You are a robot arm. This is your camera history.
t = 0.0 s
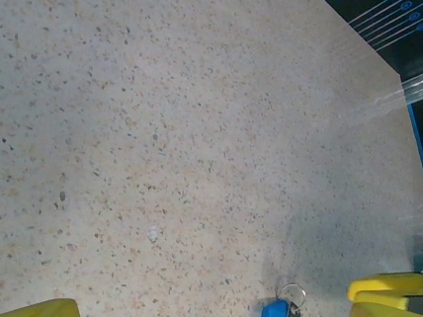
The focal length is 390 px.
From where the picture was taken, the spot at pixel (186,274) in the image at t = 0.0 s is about 0.255 m away.
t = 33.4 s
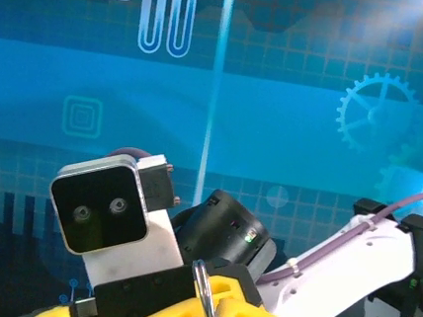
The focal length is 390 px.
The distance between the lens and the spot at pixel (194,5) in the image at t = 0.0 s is 0.361 m.
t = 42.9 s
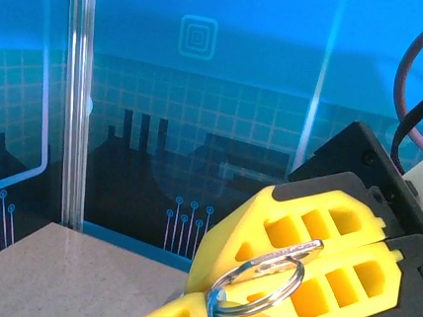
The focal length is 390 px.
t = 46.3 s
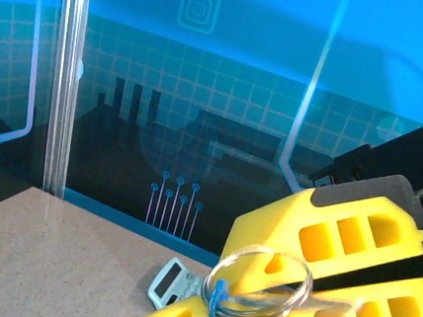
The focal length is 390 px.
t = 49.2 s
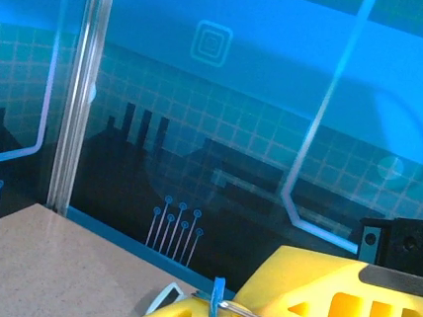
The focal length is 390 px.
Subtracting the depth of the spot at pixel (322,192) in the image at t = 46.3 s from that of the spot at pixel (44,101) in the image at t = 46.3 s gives 0.715 m.
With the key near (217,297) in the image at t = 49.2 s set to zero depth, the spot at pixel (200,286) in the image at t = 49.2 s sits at 0.744 m.
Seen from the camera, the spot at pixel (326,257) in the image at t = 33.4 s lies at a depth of 0.344 m.
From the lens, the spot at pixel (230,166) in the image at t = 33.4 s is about 0.742 m away.
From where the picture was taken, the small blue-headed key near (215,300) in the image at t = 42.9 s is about 0.086 m away.
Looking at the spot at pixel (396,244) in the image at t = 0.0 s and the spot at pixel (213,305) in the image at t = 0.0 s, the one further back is the spot at pixel (396,244) in the image at t = 0.0 s.
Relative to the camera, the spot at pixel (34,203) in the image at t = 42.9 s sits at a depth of 0.836 m.
